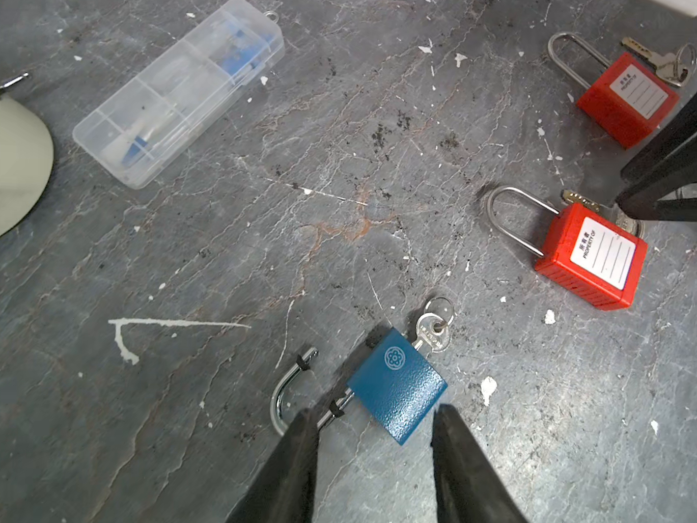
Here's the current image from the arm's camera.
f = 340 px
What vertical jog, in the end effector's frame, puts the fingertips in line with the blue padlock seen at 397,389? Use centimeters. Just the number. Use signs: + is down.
4.4
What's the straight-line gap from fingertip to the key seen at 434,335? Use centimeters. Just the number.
8.8
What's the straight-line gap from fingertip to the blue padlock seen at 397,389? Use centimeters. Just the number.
7.0
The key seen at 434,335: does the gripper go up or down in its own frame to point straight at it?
down
